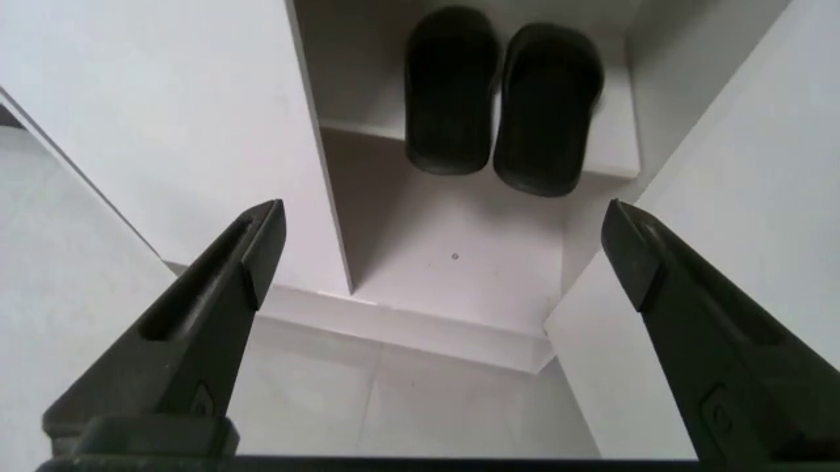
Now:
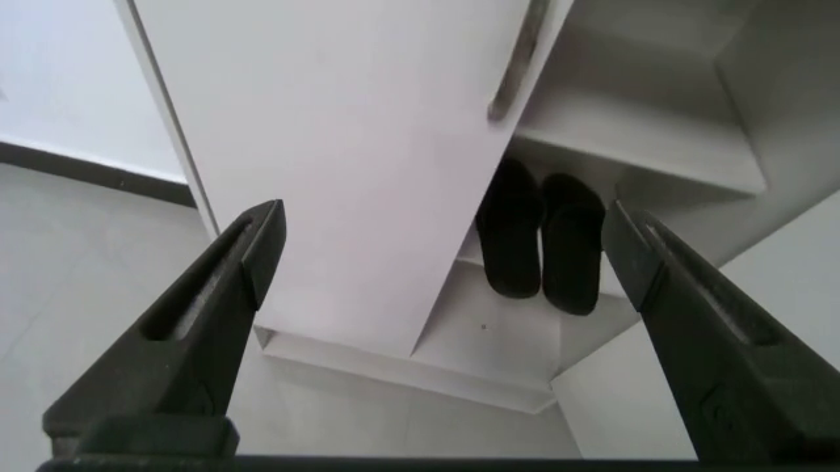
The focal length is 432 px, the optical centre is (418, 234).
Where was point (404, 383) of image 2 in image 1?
[370, 336]
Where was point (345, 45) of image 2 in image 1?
out of view
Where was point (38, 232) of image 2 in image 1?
out of view
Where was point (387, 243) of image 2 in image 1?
[205, 68]
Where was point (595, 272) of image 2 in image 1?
[577, 135]
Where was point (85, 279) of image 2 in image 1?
[30, 226]
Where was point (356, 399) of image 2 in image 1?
[311, 354]
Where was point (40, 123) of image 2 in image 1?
out of view
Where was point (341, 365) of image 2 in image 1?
[295, 314]
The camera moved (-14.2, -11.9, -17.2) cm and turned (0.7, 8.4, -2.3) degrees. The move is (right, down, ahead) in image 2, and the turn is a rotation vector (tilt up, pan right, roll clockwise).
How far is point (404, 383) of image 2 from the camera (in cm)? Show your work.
Match in image 1: (370, 336)
Lens distortion: small
With the camera's turn undone = (370, 336) rotated by (-0.7, -8.4, 2.3) degrees = (300, 341)
Shift in x = 300 - 404 = -104 px
Pixels from centre = 300 - 418 = -118 px
Depth = (focal length × move right - pixels from centre × move ahead) / shift = (432 × (-14.2) - (-118) × (-17.2)) / (-104) = (-6134.4 - 2029.6) / (-104) = -8164 / (-104) = 78.5 cm
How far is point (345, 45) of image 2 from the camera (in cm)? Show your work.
Match in image 1: out of view, so can't triangulate
Estimated depth ≈ 26.9 cm
